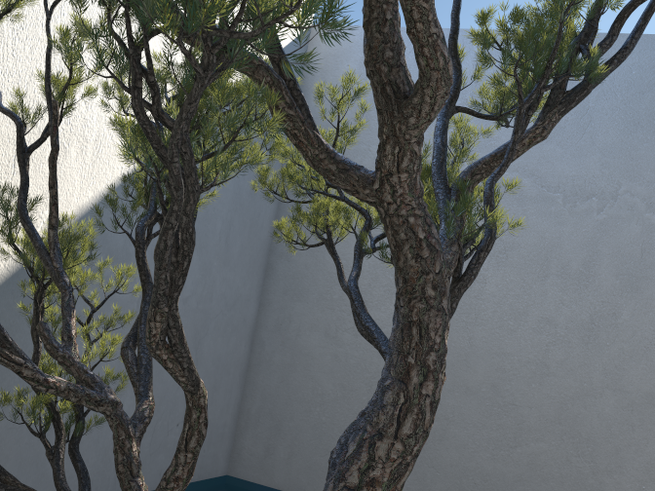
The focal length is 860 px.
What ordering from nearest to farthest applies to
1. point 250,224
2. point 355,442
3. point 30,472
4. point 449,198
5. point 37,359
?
point 355,442 < point 449,198 < point 37,359 < point 30,472 < point 250,224

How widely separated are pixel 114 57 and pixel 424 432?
37.3 inches

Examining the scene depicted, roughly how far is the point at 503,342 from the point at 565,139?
1110 millimetres

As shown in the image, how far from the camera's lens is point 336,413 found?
16.0 ft

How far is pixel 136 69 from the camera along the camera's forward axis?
56.3 inches

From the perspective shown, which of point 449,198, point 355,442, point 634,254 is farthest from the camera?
point 634,254

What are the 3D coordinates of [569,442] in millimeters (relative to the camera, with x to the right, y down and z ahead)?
(1221, 1000, 4422)

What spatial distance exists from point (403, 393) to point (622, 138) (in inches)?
127

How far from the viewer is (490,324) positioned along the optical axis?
15.2 feet

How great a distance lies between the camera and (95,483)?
12.4 ft

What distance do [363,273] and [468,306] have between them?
2.05 feet

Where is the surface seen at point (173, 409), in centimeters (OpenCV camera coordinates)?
(-79, 84, 435)

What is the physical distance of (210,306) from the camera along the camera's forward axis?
457 cm

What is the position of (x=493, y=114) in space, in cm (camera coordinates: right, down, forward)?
(45, -36, 241)

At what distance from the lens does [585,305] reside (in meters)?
4.50

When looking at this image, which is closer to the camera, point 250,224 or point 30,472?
point 30,472

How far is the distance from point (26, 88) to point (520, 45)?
1848 mm

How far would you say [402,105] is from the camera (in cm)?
175

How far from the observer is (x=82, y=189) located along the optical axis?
344 cm

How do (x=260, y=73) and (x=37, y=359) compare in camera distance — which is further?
(x=37, y=359)

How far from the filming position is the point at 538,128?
2.12 m

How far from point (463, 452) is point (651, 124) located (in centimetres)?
193

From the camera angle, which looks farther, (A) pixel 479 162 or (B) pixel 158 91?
(A) pixel 479 162
